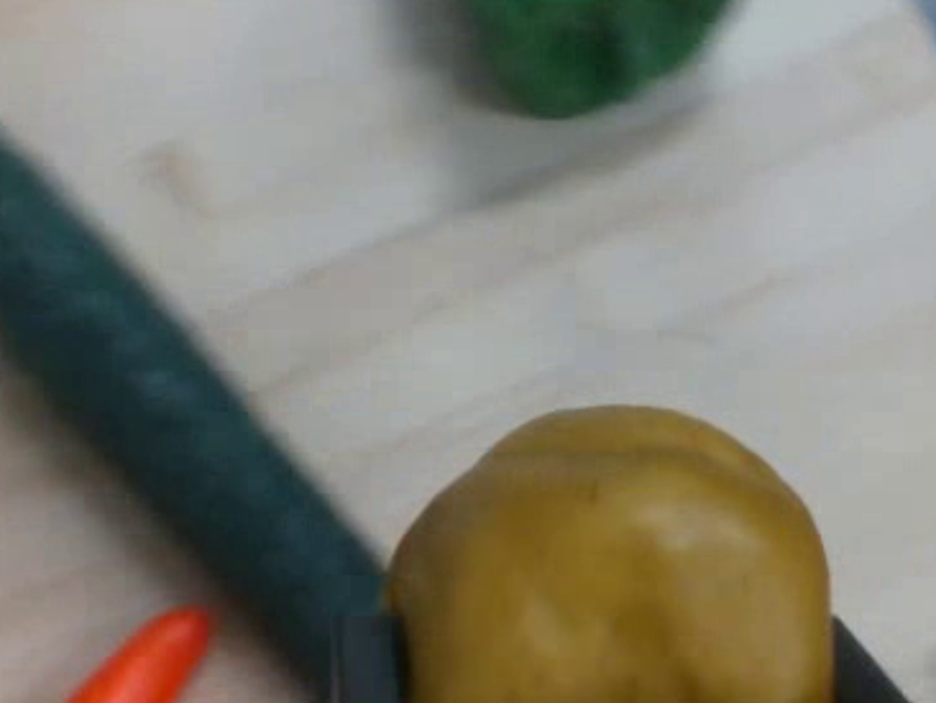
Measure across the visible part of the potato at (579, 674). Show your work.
Actual size ≈ 4.1 cm
Endpoints: (411, 686), (832, 658)
Size in pixels = √((832 - 411)² + (686 - 658)²) = 422 px
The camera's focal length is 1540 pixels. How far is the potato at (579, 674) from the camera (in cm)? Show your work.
Distance = focal length × actual size / size in pixels = 1540 × 4.1 / 422 = 15.0 cm
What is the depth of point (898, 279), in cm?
37.7
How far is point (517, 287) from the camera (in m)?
0.384
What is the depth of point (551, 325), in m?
0.382
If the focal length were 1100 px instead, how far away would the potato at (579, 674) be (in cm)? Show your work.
Distance = focal length × actual size / size in pixels = 1100 × 4.1 / 422 = 10.7 cm
